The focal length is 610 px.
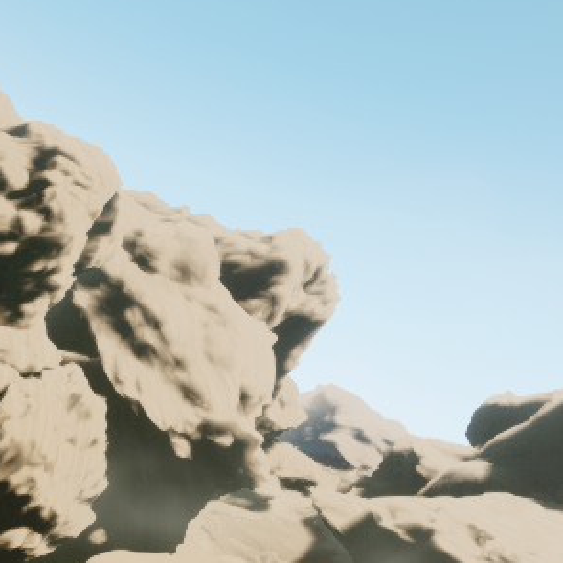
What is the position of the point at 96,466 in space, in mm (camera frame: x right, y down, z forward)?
(-18133, 18242, 56784)

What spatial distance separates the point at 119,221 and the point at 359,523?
42.3m

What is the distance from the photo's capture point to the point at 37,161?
54151 mm

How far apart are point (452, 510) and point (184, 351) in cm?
3494

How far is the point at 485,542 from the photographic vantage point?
61.0 m

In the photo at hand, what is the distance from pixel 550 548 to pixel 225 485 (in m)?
34.4

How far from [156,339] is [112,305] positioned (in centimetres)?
821

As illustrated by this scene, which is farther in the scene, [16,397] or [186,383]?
[186,383]

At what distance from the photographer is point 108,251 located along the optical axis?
61.3m

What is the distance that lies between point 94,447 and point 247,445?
17245 millimetres

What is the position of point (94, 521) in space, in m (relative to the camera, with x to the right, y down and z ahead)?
(-18.77, 24.23, 57.42)

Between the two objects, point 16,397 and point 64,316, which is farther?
point 64,316

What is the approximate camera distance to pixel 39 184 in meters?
52.1

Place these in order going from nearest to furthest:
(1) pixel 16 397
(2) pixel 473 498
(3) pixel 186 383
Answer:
(1) pixel 16 397
(3) pixel 186 383
(2) pixel 473 498

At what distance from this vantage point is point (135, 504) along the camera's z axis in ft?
197

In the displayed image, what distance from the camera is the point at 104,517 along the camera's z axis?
58.4 meters

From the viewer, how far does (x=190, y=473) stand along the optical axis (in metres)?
64.7

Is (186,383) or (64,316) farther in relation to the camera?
(64,316)

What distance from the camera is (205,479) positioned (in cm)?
6487

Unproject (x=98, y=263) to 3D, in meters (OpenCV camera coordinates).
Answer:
(-18.38, -1.42, 60.85)

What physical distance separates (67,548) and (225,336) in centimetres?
3063

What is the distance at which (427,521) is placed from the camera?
206 ft

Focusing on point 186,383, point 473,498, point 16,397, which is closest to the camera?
point 16,397
